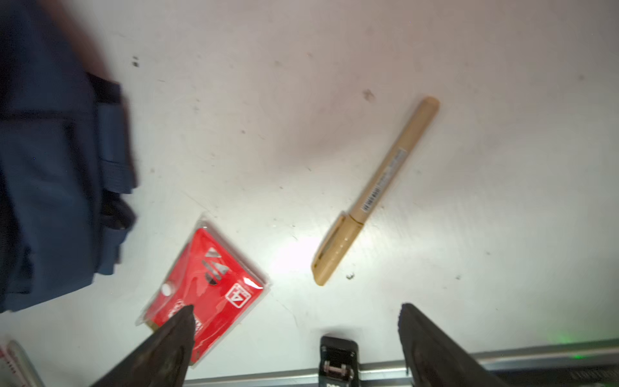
[request] To pan the camera from the tan pen at pixel column 378, row 187 toward the flat red packet at pixel column 207, row 288, which way should it not turn, left or right?
[reply] right
[request] Measuring distance in pixels from the image's bottom edge, which of the tan pen at pixel column 378, row 187 or the flat red packet at pixel column 207, row 288 is farther?
[reply] the tan pen
[request] Which side of the flat red packet at pixel column 207, row 288 is the tan pen at pixel column 378, row 187 on, left or right?
[reply] right
